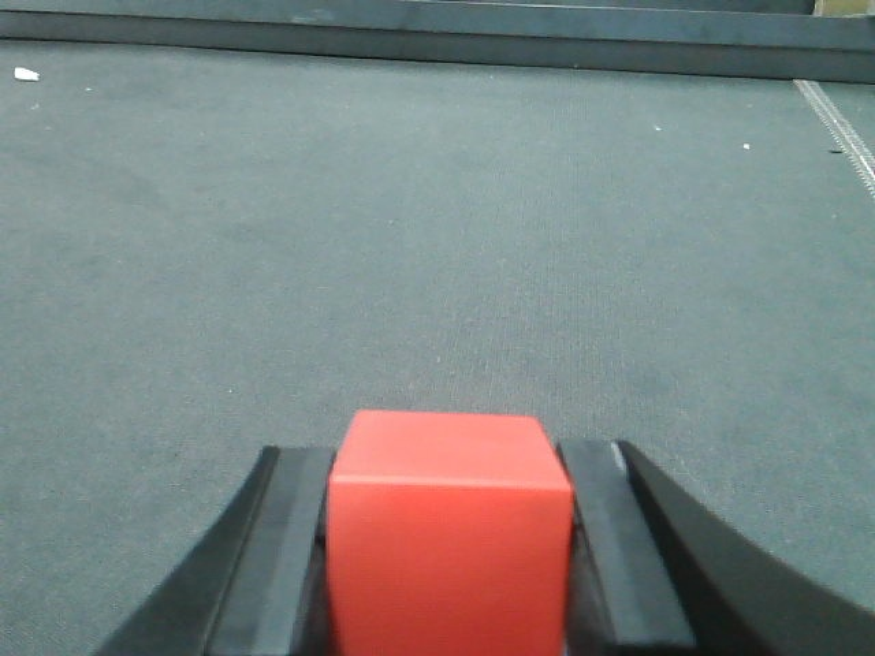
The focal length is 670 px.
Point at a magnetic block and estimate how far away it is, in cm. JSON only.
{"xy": [451, 504], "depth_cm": 9.4}
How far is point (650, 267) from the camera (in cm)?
55.9
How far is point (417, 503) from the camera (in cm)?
9.4
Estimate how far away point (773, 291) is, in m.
0.534
